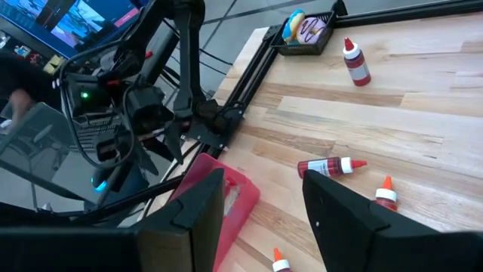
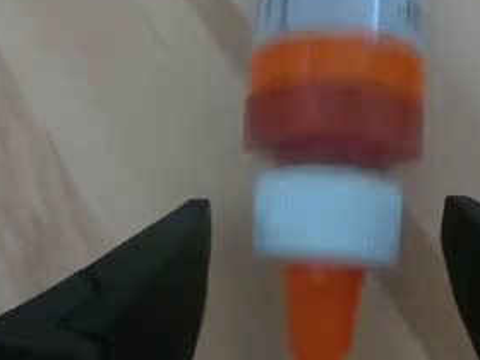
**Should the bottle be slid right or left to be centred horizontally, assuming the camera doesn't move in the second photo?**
left

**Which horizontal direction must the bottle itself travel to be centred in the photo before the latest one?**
left

